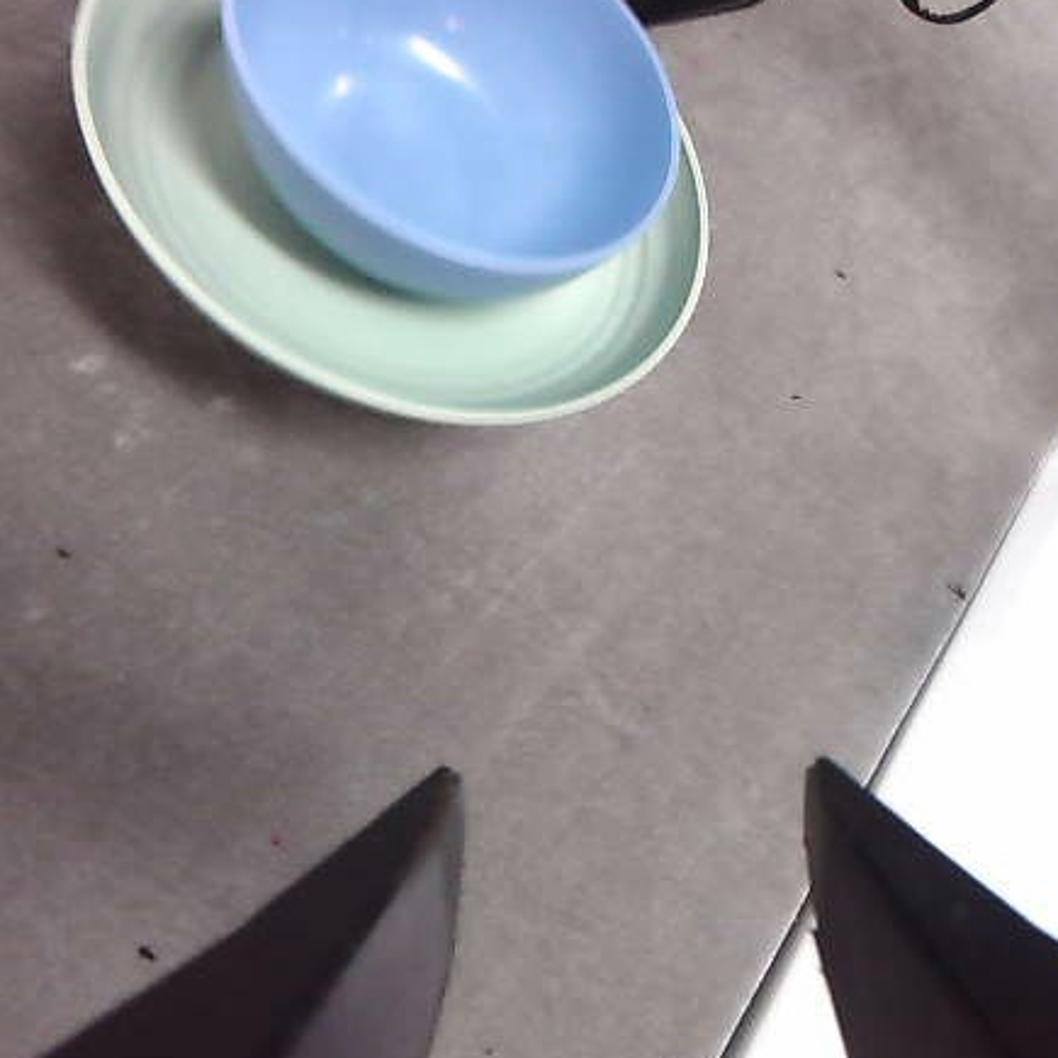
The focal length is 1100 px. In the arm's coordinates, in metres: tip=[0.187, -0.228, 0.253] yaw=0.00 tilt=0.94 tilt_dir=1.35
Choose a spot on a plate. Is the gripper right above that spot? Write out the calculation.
Plate: at (550, 336)
Where the gripper would land: (411, 1049)
Gap right in the image ≈ 0.024 m
Gap up in the image ≈ 0.248 m
Image right, in the arm's axes = (cos(yaw), sin(yaw)) = (cos(0.00), sin(0.00)) = (1.000, 0.000)
Image up, in the arm's axes = (-sin(yaw), cos(yaw)) = (0.000, 1.000)
Move = gap right * image right + gap up * image up = 0.024 * (1.000, 0.000) + 0.248 * (0.000, 1.000) = (0.024, 0.248) m
Target = tip + move = (0.187, -0.228) + (0.024, 0.248) = (0.211, 0.020) m
Distance to move = sqrt(0.024^2 + 0.248^2) = 0.249 m
Lined up (within 0.02 m)? 0.249 >= 0.02, so no
